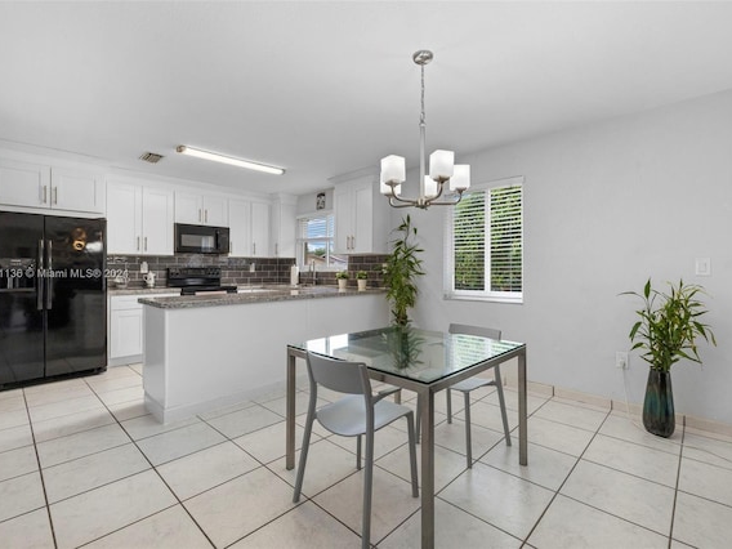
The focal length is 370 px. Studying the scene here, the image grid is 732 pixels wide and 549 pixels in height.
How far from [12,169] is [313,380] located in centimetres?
402

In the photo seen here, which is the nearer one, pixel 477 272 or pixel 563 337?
pixel 563 337

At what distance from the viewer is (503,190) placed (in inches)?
142

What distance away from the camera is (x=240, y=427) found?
2.72m

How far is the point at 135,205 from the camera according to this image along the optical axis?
4.72 m

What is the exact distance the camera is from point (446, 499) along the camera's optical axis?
1842mm

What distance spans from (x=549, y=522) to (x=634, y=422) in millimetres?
1582

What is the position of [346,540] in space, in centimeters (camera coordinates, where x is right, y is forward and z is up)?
(-8, 158, -113)

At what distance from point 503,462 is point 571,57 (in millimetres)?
2389

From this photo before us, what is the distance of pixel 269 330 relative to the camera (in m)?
3.42

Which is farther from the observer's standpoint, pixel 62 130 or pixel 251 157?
pixel 251 157

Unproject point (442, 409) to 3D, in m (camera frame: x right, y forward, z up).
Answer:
(0.64, 3.07, -1.12)

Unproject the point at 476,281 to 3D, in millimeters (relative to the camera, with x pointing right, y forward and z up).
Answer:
(1159, 3843, -73)

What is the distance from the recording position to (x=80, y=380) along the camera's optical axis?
12.8ft

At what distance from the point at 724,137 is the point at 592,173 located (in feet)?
2.65

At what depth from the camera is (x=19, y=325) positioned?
11.9ft

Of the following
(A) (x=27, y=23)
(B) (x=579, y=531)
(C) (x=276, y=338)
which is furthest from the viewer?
(C) (x=276, y=338)

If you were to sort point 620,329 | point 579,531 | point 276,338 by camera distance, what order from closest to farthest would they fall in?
point 579,531 → point 620,329 → point 276,338

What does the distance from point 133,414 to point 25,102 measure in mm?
2444

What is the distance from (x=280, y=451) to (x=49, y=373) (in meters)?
2.97

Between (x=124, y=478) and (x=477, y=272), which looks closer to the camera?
(x=124, y=478)

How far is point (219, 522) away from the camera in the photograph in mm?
1700

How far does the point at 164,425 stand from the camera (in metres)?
2.74
